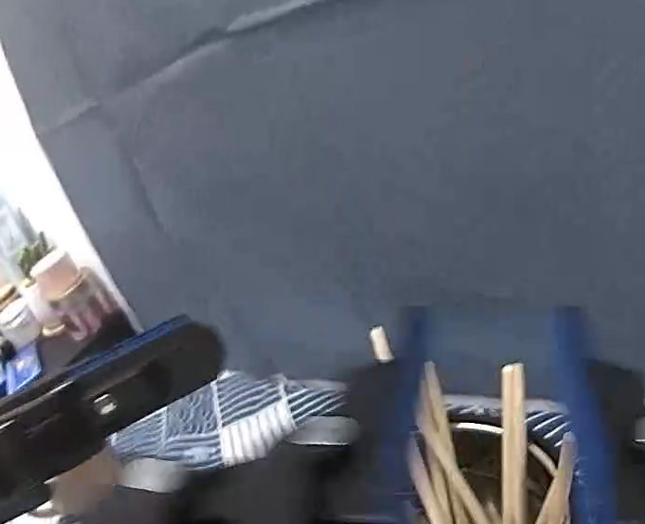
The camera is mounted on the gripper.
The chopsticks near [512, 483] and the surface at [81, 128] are 49.8 centimeters apart.
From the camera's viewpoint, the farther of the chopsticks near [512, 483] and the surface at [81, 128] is the surface at [81, 128].
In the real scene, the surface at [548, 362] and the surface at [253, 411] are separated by 29.6 centimeters, point to point.
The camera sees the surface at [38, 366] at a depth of 64.5 centimeters.
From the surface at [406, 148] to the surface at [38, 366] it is 56.0 centimeters.
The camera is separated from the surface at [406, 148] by 32.2 centimeters.
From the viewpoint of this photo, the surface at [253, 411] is 54.6 centimeters away.
